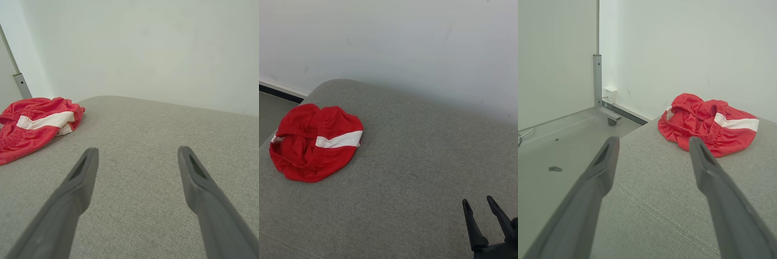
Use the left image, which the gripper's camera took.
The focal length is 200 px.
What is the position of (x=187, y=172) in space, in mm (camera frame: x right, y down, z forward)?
(27, 20, 91)

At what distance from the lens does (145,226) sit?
19.5 centimetres

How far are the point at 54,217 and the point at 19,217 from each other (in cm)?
22.9

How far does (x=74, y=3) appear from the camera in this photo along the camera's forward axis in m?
0.779

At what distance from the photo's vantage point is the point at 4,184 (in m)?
0.319

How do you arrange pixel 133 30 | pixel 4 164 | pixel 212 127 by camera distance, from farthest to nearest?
pixel 133 30
pixel 4 164
pixel 212 127

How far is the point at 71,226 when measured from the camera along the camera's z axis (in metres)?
0.074

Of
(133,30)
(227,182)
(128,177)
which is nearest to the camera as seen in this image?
(227,182)

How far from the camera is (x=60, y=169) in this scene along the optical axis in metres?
0.309

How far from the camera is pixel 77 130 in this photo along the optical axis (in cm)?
41.3

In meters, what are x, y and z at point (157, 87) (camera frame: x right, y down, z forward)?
(0.097, -0.143, 0.697)

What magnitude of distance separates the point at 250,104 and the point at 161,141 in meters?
0.357

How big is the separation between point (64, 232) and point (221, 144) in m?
0.260

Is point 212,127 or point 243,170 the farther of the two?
point 212,127

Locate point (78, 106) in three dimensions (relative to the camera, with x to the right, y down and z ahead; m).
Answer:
(-0.106, -0.049, 0.436)

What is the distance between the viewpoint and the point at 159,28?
60.3 cm

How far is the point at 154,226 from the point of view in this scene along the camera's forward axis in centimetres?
19.2

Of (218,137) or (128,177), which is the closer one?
(128,177)

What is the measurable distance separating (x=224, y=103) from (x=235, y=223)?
0.568 metres

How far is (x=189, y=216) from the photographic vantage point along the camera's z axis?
0.625 feet

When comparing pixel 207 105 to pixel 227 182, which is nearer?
pixel 227 182

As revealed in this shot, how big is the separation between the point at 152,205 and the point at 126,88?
0.630 metres

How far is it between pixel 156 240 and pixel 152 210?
33 millimetres
